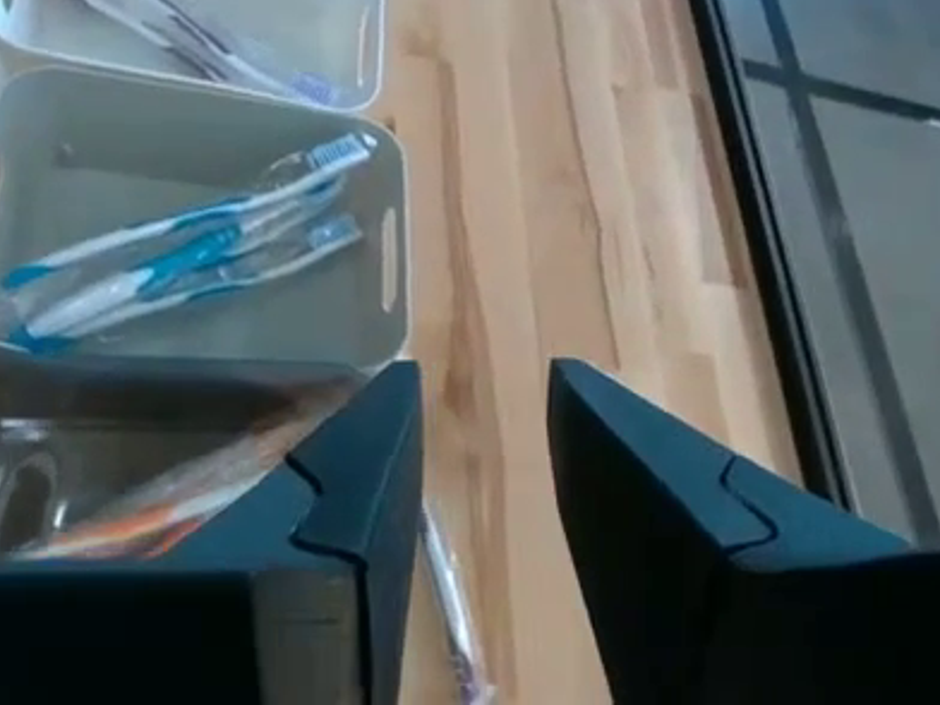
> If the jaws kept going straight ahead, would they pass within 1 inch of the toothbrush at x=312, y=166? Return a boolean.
false
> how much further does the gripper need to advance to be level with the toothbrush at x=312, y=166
11.5 inches
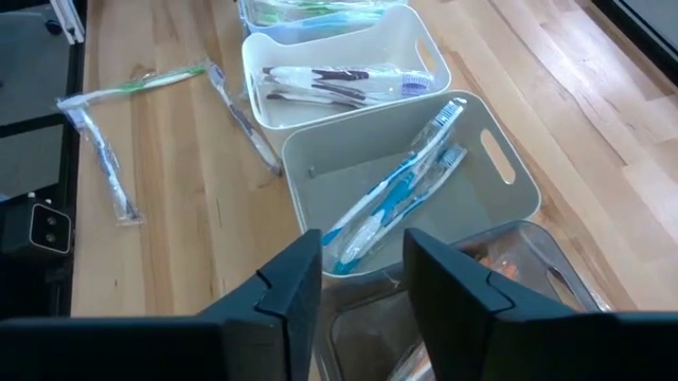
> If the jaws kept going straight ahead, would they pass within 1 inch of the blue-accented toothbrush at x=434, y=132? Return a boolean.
false
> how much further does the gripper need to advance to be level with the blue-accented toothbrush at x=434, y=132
8.7 inches
